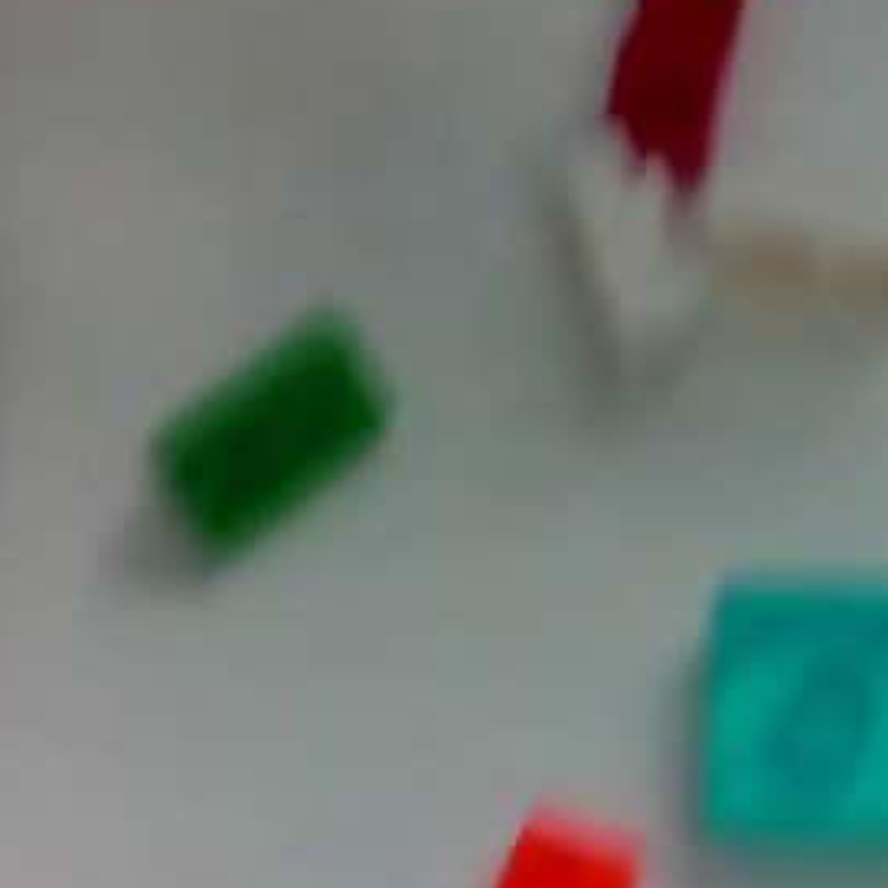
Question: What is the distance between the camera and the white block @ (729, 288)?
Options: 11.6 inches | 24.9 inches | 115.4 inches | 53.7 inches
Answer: 11.6 inches

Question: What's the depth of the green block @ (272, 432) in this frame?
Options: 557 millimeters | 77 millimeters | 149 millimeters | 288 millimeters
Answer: 288 millimeters

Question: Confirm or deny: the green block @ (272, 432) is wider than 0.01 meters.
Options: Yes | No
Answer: Yes

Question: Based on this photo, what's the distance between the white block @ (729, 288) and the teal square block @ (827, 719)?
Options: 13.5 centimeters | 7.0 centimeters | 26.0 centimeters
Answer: 7.0 centimeters

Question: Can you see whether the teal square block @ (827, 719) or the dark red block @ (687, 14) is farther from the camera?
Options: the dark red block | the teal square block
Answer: the dark red block

